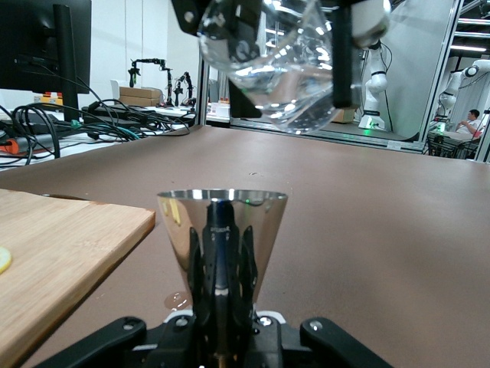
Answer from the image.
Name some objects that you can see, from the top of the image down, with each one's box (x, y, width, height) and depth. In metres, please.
black computer monitor: [0, 0, 91, 109], 0.821 m
wooden cutting board: [0, 189, 155, 179], 0.235 m
lemon slice: [0, 247, 12, 27], 0.214 m

